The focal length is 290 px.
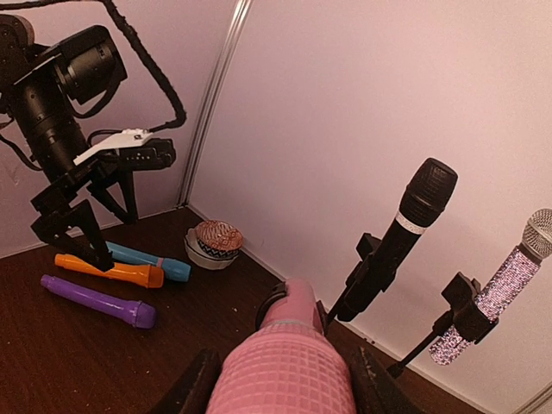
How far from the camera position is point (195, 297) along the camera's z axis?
1.881 feet

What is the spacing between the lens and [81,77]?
0.211 m

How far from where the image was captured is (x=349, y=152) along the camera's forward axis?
62.0 cm

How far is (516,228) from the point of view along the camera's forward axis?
45.7cm

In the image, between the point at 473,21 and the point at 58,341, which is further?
the point at 473,21

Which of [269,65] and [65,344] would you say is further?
[269,65]

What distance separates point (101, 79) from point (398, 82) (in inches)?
21.00

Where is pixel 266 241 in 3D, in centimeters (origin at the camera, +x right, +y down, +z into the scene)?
(-3.5, 9.7, 77.8)

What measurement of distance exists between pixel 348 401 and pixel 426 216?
232mm

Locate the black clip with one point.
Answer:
[262,313]

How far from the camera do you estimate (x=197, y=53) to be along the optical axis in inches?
26.00

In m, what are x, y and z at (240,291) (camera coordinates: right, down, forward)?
(-0.091, 0.196, 0.644)

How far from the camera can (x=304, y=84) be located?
64.3cm

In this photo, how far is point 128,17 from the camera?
456 millimetres

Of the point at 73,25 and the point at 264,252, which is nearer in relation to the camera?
the point at 73,25

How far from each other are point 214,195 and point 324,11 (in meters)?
0.583

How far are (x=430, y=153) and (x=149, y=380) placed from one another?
0.656 metres

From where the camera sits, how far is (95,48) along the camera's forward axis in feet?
0.692
